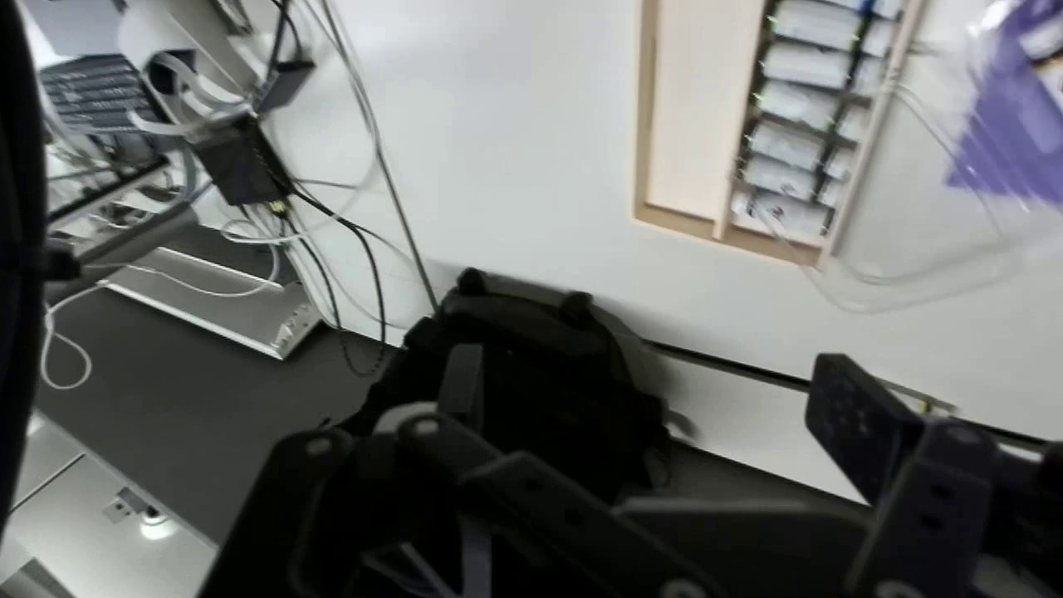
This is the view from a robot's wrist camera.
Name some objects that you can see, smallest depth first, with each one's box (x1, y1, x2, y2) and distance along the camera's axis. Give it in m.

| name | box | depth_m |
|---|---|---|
| purple plastic package | [947, 0, 1063, 204] | 0.401 |
| black backpack | [339, 269, 668, 502] | 0.708 |
| black keyboard | [38, 55, 159, 134] | 1.088 |

